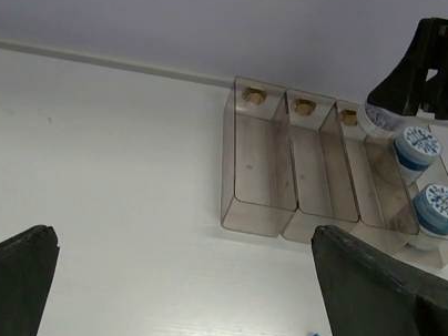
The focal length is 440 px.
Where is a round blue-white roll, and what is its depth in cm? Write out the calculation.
Position in the image: (417, 146)
Edges: (397, 137), (427, 167)
Size in pixels = √((427 - 397)² + (167 - 137)²) = 42 px
Physical size ≈ 6.1 cm
Depth = focal length × physical size / size in pixels = 440 × 6.1 / 42 = 63.9 cm
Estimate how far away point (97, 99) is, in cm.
62.9
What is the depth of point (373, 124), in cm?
65.6
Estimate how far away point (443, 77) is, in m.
0.437
